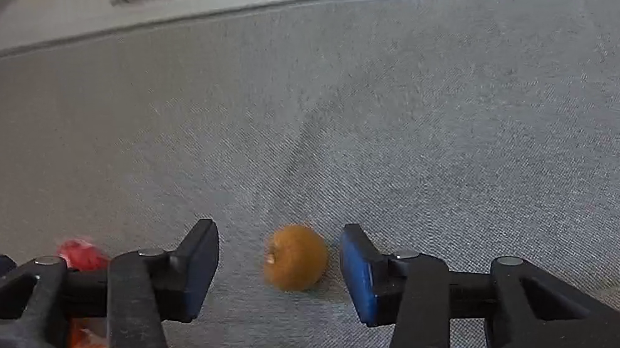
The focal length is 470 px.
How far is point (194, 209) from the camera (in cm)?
22.8
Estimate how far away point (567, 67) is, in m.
0.23
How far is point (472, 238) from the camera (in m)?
0.19
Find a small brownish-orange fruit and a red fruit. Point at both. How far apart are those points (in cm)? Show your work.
Small brownish-orange fruit: pixel (295, 257), depth ≈ 18.4 cm
Red fruit: pixel (82, 254), depth ≈ 19.0 cm
Gap in the image plane ≈ 9.4 cm
Depth gap = 19.0 − 18.4 = 0.6 cm
Distance = √(gap in the image plane² + depth gap²) = √(9.4² + 0.6²) = 9.4 cm
